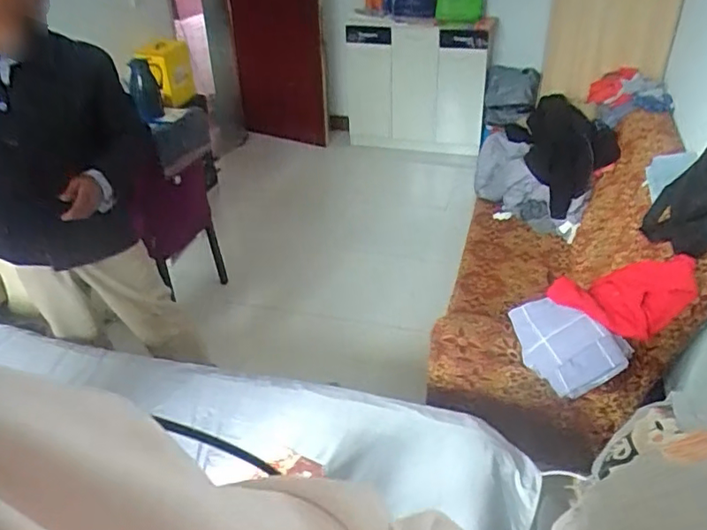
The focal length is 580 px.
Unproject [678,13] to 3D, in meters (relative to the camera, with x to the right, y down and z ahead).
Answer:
(1.199, -0.928, 2.094)

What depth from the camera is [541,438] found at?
1.56 meters

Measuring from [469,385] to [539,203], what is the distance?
1002 millimetres

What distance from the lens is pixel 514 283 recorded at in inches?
78.53

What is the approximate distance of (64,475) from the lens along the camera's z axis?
0.15m

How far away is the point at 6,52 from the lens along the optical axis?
1566 mm

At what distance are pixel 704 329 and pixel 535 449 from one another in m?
0.54

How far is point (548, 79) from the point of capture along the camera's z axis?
7.374 feet

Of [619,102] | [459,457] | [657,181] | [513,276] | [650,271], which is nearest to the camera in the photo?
[459,457]

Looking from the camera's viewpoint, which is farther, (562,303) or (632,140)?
(632,140)

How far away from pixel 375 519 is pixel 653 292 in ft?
4.40

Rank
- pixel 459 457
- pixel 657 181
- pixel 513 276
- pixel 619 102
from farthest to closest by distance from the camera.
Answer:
pixel 619 102 > pixel 513 276 > pixel 657 181 > pixel 459 457

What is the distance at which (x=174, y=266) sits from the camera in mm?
2324

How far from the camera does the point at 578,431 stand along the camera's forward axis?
1518 mm

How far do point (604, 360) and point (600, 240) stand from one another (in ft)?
2.52

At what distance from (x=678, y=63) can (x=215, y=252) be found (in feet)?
6.12

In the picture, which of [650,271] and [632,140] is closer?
[650,271]

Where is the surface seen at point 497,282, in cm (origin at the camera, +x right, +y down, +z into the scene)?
(49.2, 5.9, 197.6)

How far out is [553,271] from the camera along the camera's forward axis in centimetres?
198.0

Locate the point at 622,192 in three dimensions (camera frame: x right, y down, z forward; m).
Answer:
(0.938, -0.254, 1.987)

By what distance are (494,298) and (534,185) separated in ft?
1.85

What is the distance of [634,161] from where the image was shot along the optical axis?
6.629ft
